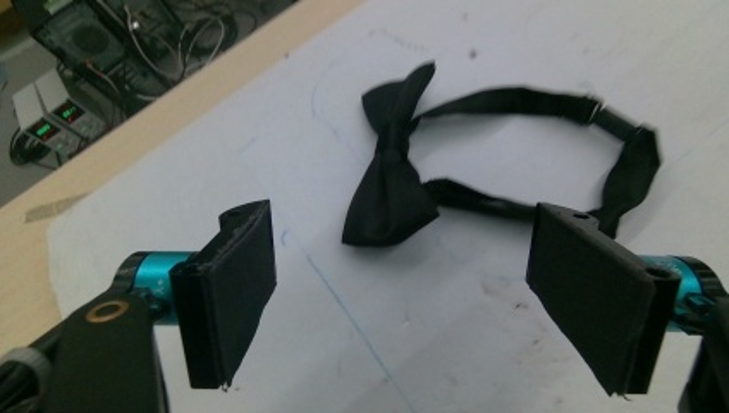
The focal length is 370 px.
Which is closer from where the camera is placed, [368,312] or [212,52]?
[368,312]

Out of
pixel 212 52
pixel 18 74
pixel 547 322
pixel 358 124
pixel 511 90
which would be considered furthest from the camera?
pixel 18 74

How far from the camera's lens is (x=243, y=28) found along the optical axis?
1311 mm

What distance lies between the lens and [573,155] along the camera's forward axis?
17.9cm

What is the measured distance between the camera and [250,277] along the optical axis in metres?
0.086

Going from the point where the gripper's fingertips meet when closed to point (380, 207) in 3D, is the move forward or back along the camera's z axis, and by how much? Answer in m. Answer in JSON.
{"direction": "forward", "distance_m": 0.058}

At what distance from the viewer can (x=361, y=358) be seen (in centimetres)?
16.1

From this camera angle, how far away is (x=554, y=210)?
3.72 inches

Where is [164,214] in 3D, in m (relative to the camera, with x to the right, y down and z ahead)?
(-0.119, 0.004, 0.222)

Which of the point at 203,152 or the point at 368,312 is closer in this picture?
the point at 368,312

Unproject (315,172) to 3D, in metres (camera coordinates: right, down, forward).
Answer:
(-0.027, -0.019, 0.209)

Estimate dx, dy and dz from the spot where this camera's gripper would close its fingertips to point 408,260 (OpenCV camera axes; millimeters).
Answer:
(11, 18, 62)

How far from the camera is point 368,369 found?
0.521 feet

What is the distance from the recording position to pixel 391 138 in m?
0.185

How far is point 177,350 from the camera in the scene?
0.182 metres

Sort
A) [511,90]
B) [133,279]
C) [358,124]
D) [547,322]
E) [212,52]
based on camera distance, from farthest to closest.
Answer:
1. [212,52]
2. [358,124]
3. [511,90]
4. [547,322]
5. [133,279]

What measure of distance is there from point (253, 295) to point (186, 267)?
0.021 m

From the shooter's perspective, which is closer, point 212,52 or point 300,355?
point 300,355

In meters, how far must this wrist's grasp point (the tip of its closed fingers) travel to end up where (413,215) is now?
0.047

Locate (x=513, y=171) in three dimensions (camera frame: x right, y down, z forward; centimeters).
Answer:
(7.3, -1.7, 18.2)

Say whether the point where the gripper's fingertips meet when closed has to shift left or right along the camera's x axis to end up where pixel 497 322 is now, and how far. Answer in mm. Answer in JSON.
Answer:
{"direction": "right", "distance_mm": 46}

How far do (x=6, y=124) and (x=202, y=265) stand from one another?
1984mm

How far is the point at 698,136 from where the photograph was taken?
0.553 ft

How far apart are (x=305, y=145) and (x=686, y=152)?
0.188 m

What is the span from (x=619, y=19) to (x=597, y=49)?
0.025 m

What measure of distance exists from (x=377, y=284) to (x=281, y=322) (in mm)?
49

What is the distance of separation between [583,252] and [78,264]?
26.0 cm
